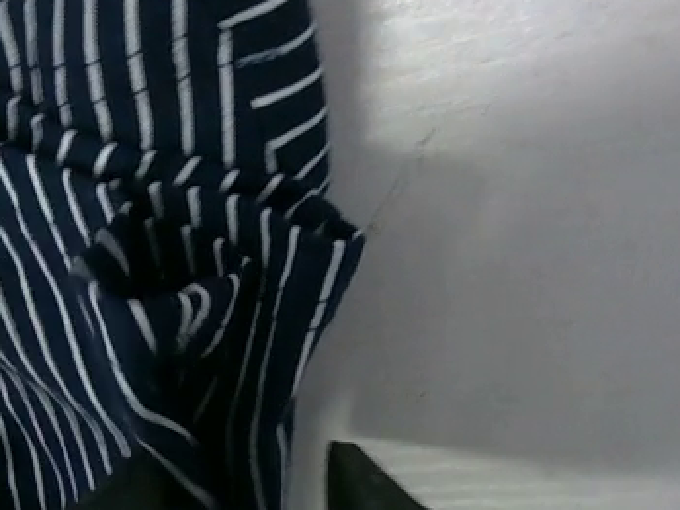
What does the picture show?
A crumpled dark navy fabric with white stripes lies on a pale surface, with a dark blurry shape at the bottom edge.
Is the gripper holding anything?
It doesn't clearly appear to be holding anything.
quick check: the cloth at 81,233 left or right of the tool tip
I'd say left.
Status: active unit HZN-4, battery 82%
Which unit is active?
HZN-4
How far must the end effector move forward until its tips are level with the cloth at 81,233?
Around 1.8 centimetres forward.
